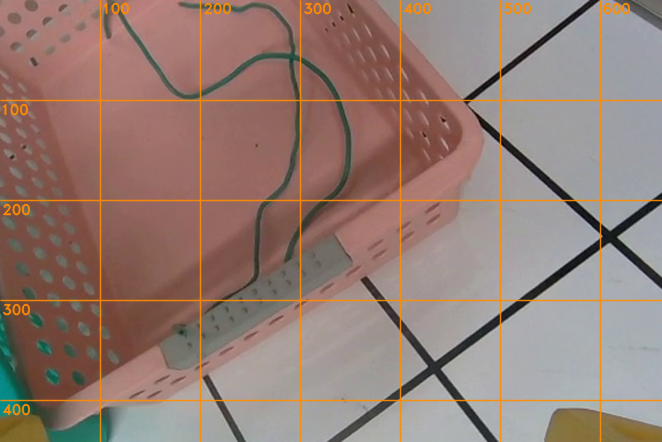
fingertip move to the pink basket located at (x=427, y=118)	5.8 cm to the right, 2.8 cm up, 14.9 cm forward
